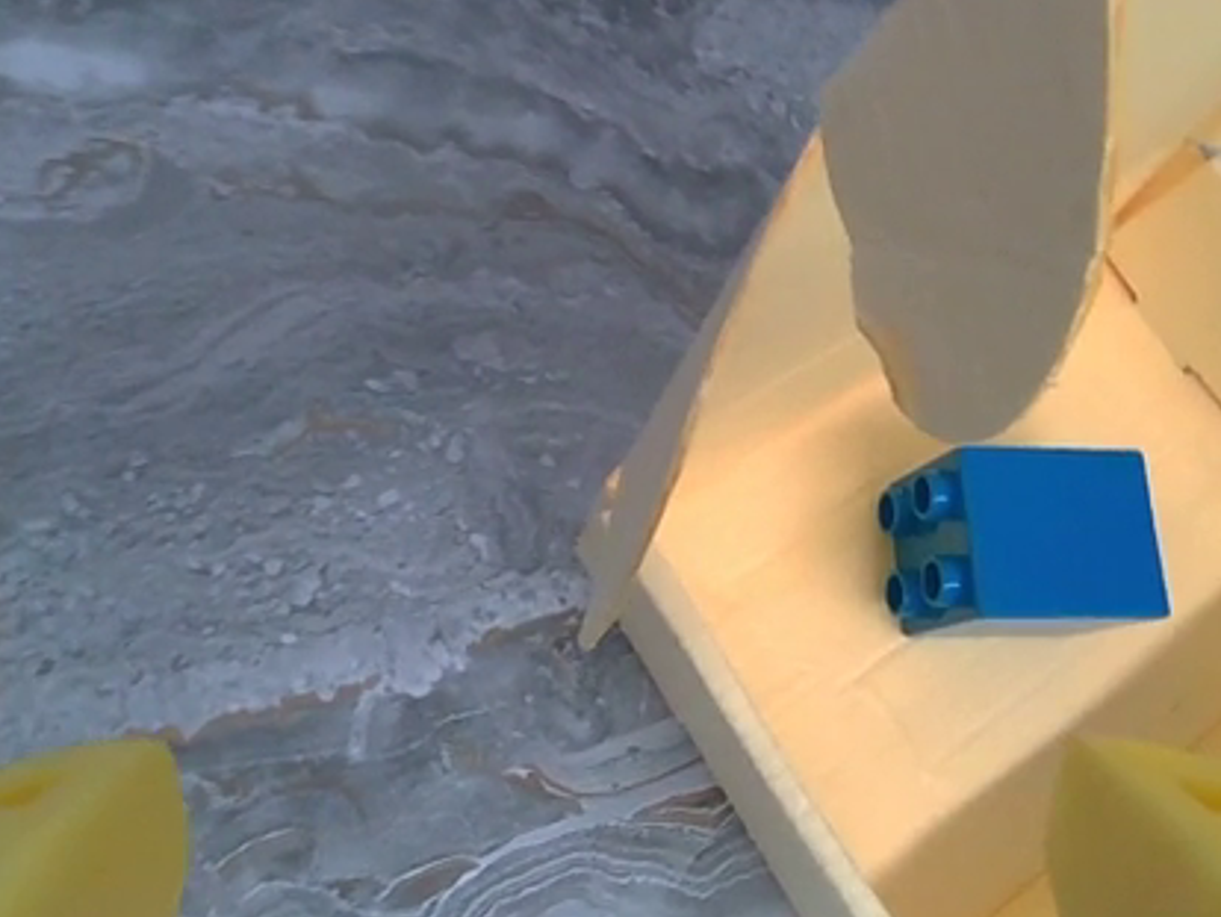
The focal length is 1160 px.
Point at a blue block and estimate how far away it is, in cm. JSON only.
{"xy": [1007, 532], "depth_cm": 20.9}
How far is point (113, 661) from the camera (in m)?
0.203
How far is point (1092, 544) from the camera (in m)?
0.211
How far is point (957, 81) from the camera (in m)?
0.075
